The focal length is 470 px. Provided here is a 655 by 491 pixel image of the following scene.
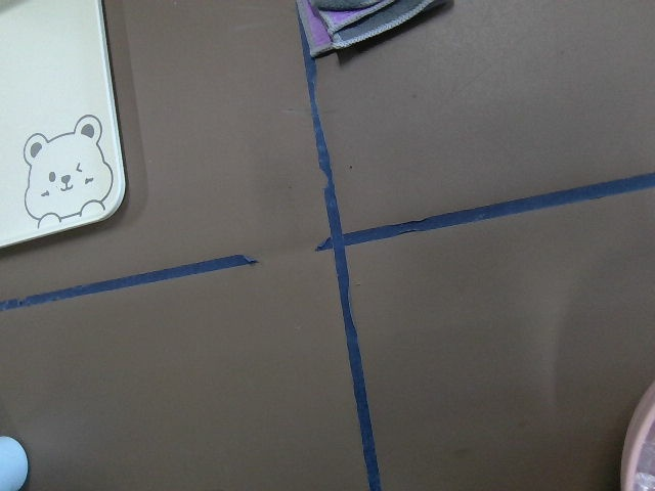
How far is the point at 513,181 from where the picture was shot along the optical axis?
348mm

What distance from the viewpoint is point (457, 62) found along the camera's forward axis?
36.5 centimetres

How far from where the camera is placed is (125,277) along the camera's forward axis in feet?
1.469

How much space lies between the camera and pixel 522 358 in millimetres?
340

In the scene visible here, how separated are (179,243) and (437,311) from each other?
0.236m

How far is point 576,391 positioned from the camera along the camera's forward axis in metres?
0.328

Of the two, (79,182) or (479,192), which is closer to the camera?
(479,192)

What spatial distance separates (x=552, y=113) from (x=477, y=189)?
0.075 meters

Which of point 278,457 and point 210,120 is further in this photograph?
point 210,120

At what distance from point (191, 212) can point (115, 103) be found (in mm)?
141

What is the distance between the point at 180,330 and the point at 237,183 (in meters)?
0.143

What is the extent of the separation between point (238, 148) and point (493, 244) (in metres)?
0.229

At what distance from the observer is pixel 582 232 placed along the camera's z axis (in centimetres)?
33.2

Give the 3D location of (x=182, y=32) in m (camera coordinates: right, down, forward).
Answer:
(-0.137, -0.199, 0.443)

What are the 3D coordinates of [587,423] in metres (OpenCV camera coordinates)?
(0.179, 0.124, 0.325)

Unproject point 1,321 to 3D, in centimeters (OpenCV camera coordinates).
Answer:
(-34.1, 8.1, 49.2)

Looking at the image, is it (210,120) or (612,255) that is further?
(210,120)

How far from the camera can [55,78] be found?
0.486 metres

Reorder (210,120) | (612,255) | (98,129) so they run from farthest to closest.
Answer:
(98,129) → (210,120) → (612,255)

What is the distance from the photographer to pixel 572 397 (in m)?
0.329

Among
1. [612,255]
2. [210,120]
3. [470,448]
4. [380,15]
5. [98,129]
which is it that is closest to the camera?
[612,255]

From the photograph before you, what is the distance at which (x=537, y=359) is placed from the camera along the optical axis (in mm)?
337

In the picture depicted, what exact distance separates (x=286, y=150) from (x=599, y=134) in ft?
0.781
